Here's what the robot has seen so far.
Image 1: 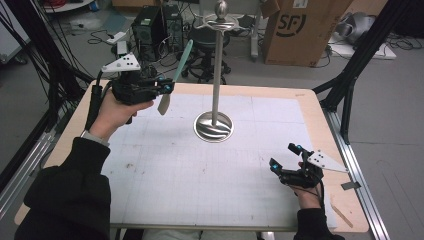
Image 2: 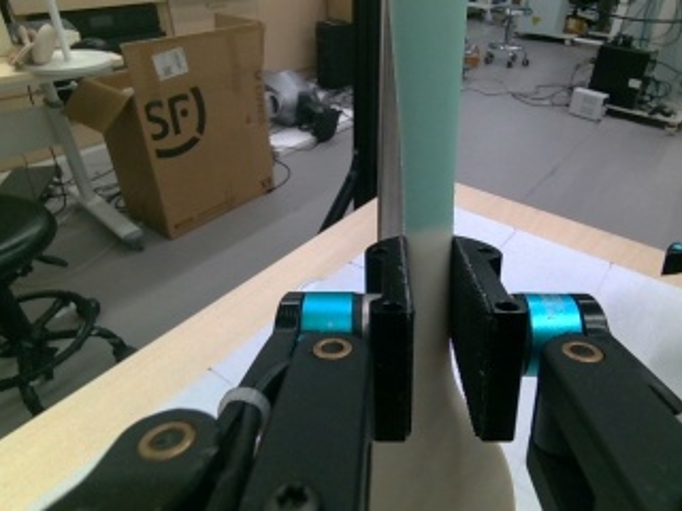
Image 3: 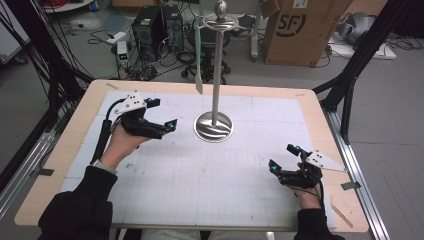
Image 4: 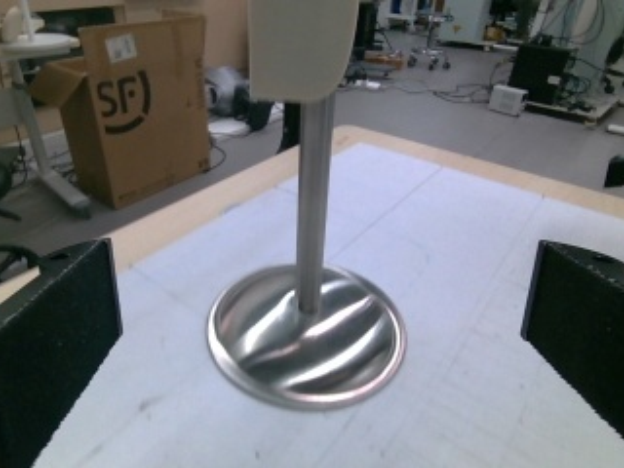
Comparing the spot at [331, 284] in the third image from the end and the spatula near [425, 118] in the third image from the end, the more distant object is the spot at [331, 284] in the third image from the end.
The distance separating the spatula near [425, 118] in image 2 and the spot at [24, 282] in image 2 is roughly 183.8 centimeters.
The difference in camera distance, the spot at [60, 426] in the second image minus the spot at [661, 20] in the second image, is -217.3 centimeters.
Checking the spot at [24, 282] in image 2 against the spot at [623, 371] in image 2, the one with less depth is the spot at [623, 371] in image 2.
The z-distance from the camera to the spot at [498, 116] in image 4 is 293.7 centimeters.
